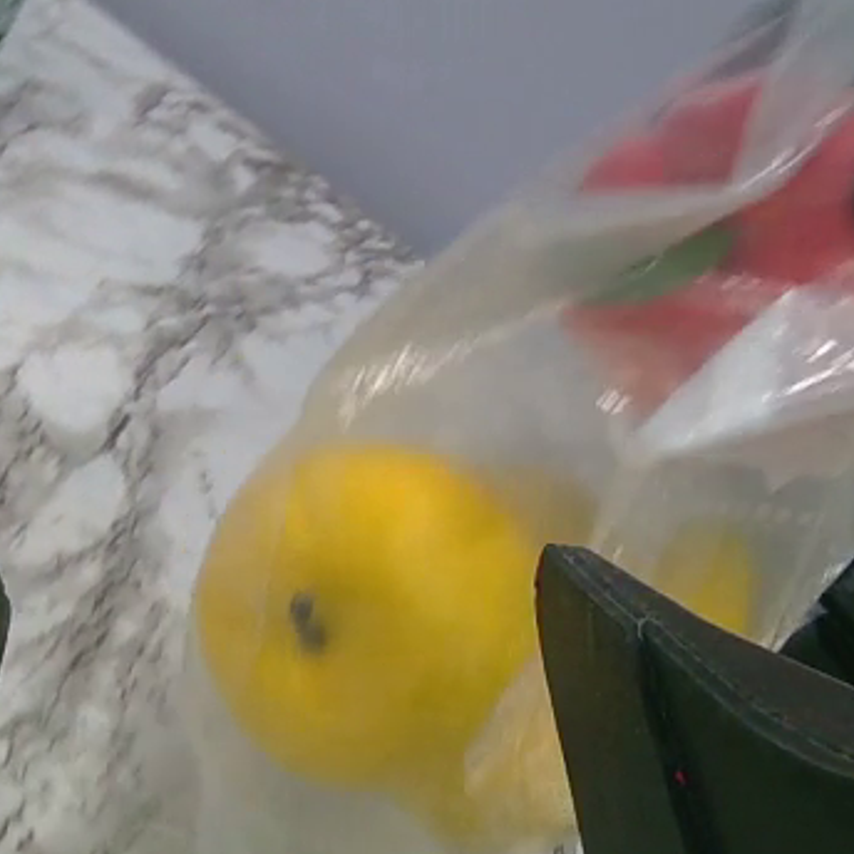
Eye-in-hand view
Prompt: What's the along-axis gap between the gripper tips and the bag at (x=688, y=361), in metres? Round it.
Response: about 0.06 m

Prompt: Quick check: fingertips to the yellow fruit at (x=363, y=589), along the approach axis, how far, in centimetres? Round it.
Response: about 2 cm

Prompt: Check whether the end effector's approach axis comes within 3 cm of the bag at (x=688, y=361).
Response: nope

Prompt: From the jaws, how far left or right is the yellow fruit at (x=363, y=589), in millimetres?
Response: 17 mm to the right

